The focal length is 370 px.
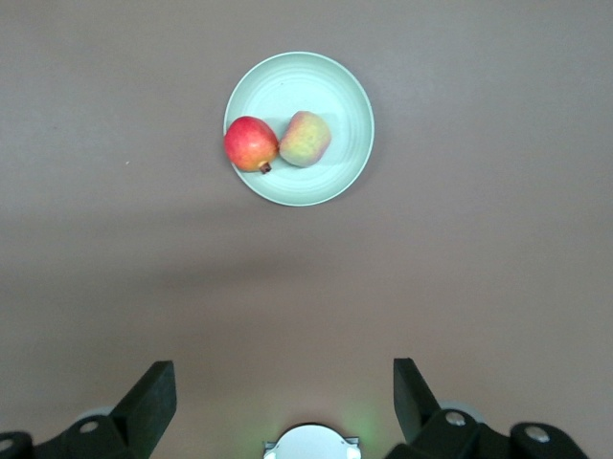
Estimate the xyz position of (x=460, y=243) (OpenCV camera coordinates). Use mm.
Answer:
(250, 20, 612)

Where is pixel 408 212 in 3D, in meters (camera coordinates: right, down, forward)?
(0.162, -0.030, 0.601)

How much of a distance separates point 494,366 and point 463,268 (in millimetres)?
203

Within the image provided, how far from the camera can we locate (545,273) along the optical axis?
0.621 m

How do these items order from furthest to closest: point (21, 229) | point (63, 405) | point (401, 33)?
point (63, 405) → point (21, 229) → point (401, 33)

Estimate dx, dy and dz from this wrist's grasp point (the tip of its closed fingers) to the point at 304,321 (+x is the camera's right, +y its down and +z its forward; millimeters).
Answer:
(2, 100, 487)

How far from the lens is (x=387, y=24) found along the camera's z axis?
536mm

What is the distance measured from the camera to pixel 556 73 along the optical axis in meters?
0.546

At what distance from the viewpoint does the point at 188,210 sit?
60.8 cm

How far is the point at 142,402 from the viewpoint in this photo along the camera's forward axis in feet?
0.391

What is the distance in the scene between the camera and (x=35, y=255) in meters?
0.631

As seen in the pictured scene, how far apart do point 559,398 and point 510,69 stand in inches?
23.18

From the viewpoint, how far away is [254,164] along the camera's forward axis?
52.3 centimetres

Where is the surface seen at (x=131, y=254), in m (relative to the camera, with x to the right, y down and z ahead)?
(-0.301, 0.041, 0.627)

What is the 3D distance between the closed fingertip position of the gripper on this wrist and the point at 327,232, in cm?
45.4

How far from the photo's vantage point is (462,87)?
55.4 cm

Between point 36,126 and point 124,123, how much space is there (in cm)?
14.1

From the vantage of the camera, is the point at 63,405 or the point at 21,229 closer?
the point at 21,229

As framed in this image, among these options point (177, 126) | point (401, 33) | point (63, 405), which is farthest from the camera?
point (63, 405)

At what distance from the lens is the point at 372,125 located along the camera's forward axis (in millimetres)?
547

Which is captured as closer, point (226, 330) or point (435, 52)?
point (435, 52)

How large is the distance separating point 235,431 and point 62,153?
584 millimetres

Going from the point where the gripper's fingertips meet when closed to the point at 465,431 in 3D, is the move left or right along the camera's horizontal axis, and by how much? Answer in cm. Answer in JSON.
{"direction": "right", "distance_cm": 5.3}

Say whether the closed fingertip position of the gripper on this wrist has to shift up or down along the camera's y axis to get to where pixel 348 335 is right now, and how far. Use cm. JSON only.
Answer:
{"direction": "down", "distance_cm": 12.5}

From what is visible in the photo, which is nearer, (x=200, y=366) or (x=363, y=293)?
(x=363, y=293)

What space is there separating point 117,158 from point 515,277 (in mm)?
687

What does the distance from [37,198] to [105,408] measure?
0.411 m
